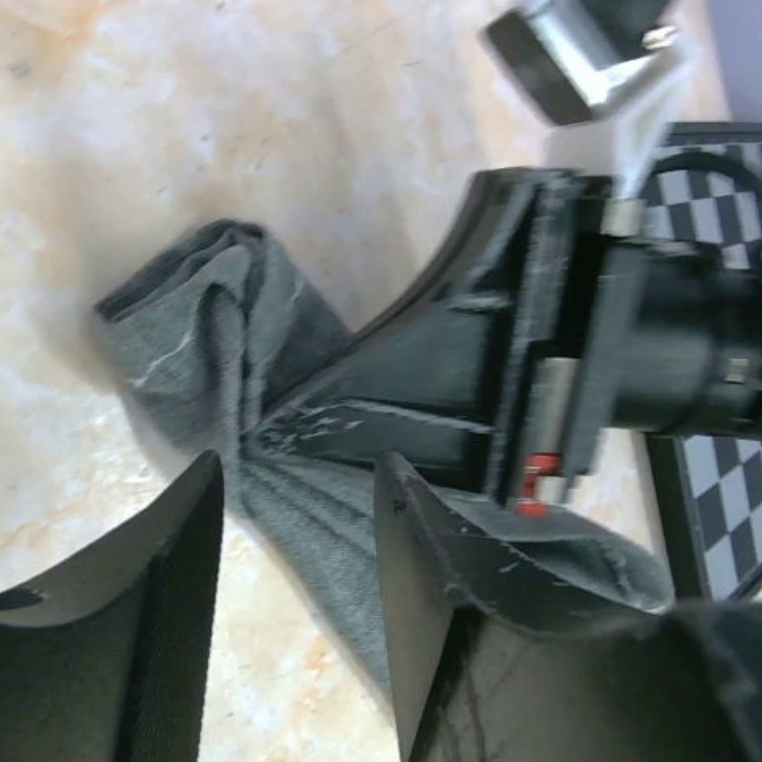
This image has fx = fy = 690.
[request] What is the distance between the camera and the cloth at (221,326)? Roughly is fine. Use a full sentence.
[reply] The distance from the camera to the cloth comes out to 22 cm.
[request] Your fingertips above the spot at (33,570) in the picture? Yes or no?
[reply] Yes.
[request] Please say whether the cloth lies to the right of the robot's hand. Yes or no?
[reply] no
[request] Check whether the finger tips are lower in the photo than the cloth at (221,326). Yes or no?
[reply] Yes.
